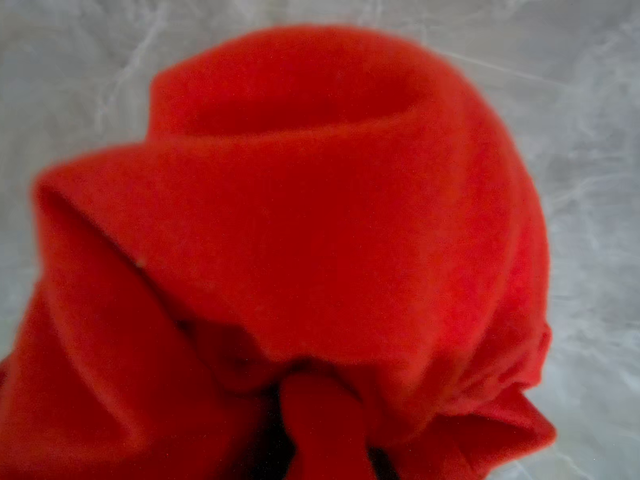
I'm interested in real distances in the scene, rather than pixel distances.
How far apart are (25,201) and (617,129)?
27.3 cm

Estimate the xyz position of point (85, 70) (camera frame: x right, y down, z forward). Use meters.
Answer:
(-0.114, -0.077, 0.132)

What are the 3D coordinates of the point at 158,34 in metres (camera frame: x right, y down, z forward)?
(-0.078, -0.093, 0.131)

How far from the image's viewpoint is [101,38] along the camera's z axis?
13.2 cm

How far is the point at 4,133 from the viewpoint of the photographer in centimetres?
13.3

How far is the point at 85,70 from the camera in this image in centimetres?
13.2

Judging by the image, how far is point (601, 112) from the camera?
0.116 m

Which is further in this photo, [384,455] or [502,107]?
[502,107]

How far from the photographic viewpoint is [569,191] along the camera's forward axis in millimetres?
115

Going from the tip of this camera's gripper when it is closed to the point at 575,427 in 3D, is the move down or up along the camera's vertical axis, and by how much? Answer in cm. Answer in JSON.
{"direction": "down", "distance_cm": 2.3}

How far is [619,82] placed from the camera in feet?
0.381

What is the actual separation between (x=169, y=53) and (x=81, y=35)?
0.046 meters

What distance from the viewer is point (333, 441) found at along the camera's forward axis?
0.062 m

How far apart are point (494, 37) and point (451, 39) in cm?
1.9

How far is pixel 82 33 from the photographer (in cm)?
13.3

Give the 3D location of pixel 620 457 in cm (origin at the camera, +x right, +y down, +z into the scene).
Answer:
(12.3, 8.3, 10.9)

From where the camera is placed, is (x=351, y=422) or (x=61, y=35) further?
(x=61, y=35)

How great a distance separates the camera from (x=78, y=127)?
0.131 meters

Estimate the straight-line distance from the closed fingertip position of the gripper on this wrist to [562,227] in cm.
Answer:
12.0

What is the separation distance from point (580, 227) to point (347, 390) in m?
0.119

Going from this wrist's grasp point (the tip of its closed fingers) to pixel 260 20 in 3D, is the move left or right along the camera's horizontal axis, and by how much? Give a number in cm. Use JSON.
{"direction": "left", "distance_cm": 2.9}

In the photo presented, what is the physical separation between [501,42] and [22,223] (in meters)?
0.237

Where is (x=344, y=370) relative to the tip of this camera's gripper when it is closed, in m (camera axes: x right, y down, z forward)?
(0.007, -0.014, -0.015)

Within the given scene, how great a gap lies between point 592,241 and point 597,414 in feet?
0.220

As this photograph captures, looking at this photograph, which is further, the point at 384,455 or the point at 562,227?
the point at 562,227
